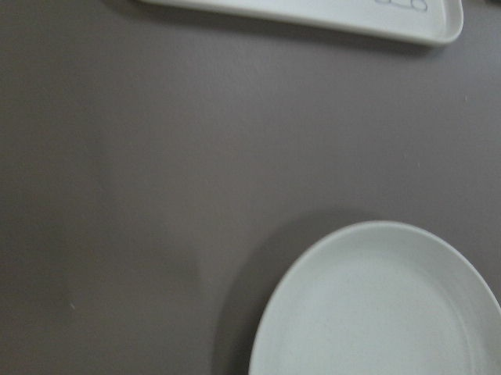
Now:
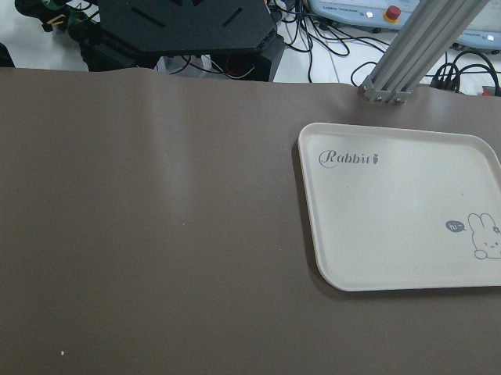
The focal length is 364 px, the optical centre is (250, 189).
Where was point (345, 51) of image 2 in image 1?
out of view
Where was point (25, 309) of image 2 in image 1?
out of view
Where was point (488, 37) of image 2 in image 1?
out of view
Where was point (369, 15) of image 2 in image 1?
out of view
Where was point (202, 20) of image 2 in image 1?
out of view
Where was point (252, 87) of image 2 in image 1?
out of view
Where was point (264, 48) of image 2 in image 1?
out of view
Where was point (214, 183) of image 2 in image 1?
out of view
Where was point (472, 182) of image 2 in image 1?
out of view
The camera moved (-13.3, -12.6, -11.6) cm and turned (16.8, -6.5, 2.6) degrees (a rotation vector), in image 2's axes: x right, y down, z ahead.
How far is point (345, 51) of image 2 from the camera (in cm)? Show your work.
In image 1: out of view, so can't triangulate
Depth by eye ≈ 75.7 cm
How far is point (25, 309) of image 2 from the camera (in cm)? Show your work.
In image 1: out of view, so can't triangulate
Depth by eye ≈ 32.4 cm
